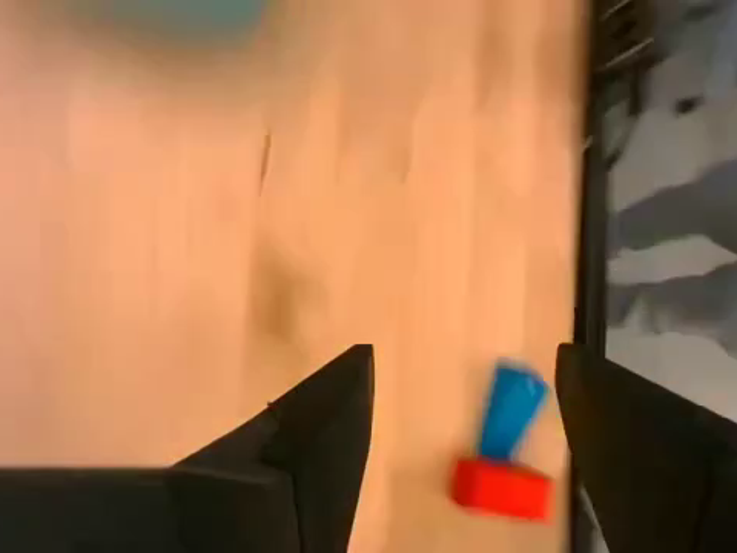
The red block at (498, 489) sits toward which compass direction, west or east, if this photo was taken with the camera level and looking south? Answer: west
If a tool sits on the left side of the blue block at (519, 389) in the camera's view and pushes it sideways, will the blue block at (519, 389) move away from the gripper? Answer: yes
